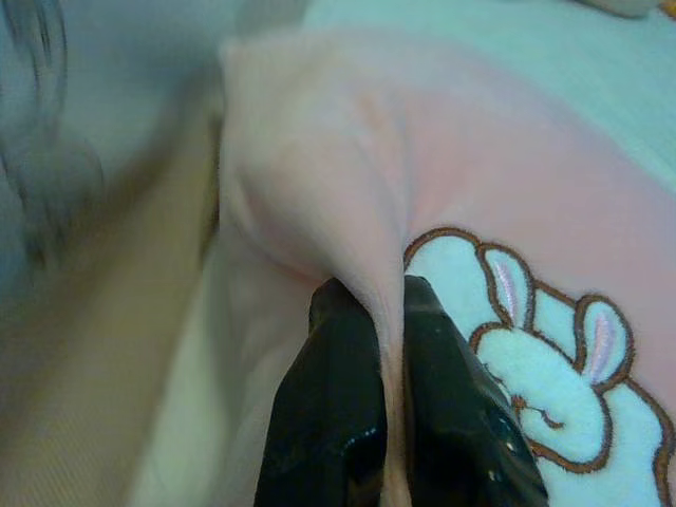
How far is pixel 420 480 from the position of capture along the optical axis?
2.48 inches

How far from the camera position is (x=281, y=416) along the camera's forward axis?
0.062 metres

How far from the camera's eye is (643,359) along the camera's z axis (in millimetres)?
112

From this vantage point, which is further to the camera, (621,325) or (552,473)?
(621,325)

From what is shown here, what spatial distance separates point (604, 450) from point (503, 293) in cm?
4.2

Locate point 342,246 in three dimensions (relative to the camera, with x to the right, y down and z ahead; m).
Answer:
(0.001, -0.001, 0.079)

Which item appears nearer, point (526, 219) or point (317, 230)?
point (317, 230)

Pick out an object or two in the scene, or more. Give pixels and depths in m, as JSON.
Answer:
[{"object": "embroidered white rabbit", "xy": [528, 370], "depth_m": 0.105}]

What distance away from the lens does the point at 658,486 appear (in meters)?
0.092

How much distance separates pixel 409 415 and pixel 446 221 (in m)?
0.073

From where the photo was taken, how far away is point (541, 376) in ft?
0.341

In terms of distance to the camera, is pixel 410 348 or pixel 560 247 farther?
pixel 560 247

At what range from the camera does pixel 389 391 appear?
0.222 feet

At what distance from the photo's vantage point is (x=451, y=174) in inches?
5.30

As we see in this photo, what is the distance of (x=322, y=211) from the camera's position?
0.281 ft

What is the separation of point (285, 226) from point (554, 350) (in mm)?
75

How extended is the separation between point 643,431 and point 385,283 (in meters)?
0.078

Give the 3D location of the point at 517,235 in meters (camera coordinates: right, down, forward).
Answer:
(0.054, -0.006, 0.128)
